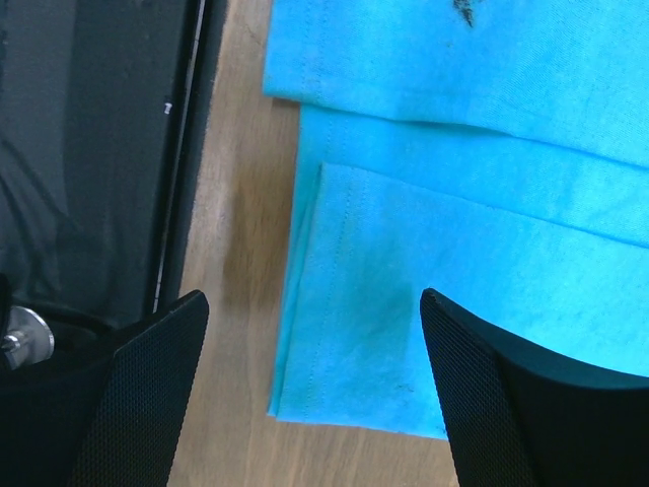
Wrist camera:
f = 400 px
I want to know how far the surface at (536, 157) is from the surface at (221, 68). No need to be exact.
12 cm
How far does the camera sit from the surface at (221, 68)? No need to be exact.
15 cm
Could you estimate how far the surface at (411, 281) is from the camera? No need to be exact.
16 cm
